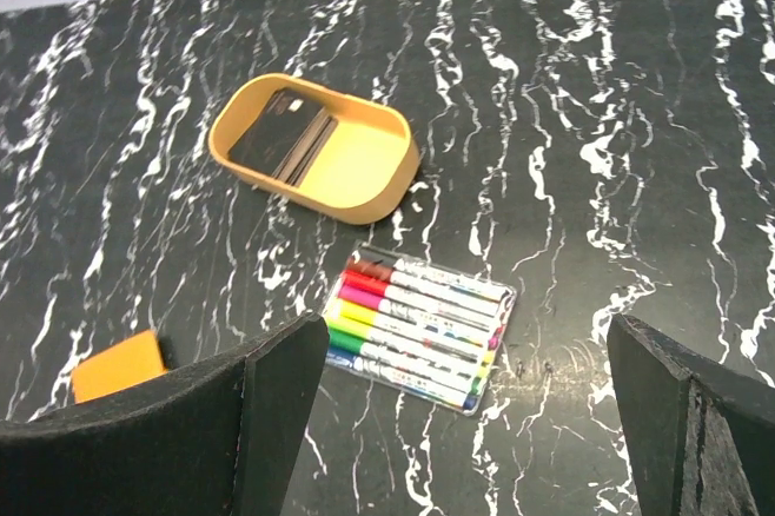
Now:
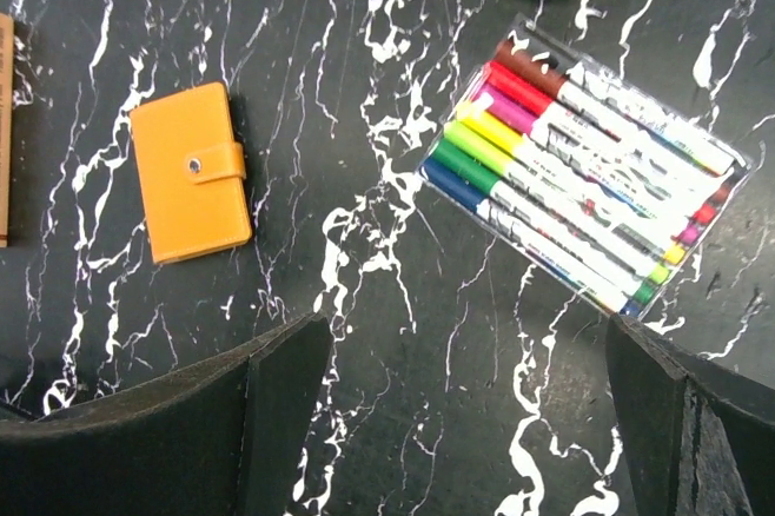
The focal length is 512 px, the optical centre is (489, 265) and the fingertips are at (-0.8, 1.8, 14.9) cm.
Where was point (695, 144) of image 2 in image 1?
[481, 287]
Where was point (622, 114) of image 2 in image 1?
[433, 281]
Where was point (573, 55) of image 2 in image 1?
[396, 256]
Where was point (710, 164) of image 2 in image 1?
[493, 296]
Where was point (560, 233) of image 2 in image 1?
[412, 365]
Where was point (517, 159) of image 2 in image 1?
[375, 326]
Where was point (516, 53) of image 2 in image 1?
[358, 262]
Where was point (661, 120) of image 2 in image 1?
[455, 278]
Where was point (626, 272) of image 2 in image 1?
[462, 378]
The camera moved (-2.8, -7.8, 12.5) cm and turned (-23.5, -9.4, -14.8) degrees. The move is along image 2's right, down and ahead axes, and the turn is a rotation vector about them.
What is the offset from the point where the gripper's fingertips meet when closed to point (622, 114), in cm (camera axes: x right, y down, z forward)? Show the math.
In image 1: (433, 281)
Lens distortion: small
Corrected for the turn = (433, 281) rotated by (23.5, 9.4, 14.8) degrees = (543, 58)
Shift in x = 543 − 622 = -79 px
Pixels from centre = 543 − 489 = 54 px
Depth = (focal length × move right − pixels from centre × move ahead) ÷ shift = (512 × (-2.8) − 54 × 12.5) ÷ (-79) = (-1433.6 − 675) ÷ (-79) = -2108.6 ÷ (-79) = 26.7 cm
Right of the camera = (x − centre x) × depth ÷ focal length = (622 − 489) × 26.7 ÷ 512 = 6.9 cm
Down from the camera = (y − centre y) × depth ÷ focal length = (114 − 265) × 26.7 ÷ 512 = -7.9 cm
Offset = (right, down, depth) − fingertips = (6.9, -7.9, 26.7) − (-0.8, 1.8, 14.9) = (7.7, -9.7, 11.8) cm
Between the fingers? no
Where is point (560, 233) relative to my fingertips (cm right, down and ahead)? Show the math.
In image 1: (412, 365)
Lens distortion: small
Corrected for the turn = (412, 365) rotated by (23.5, 9.4, 14.8) degrees = (501, 142)
Shift in y = 142 − 233 = -91 px
Pixels from centre = 142 − 265 = -123 px
Depth = (focal length × move down − pixels from centre × move ahead) ÷ shift = (512 × (-7.8) − (-123) × 12.5) ÷ (-91) = (-3993.6 − (-1537.5)) ÷ (-91) = -2456.1 ÷ (-91) = 27.0 cm
Right of the camera = (x − centre x) × depth ÷ focal length = (560 − 489) × 27.0 ÷ 512 = 3.7 cm
Down from the camera = (y − centre y) × depth ÷ focal length = (233 − 265) × 27.0 ÷ 512 = -1.7 cm
Offset = (right, down, depth) − fingertips = (3.7, -1.7, 27.0) − (-0.8, 1.8, 14.9) = (4.5, -3.5, 12.1) cm
Between the fingers? no
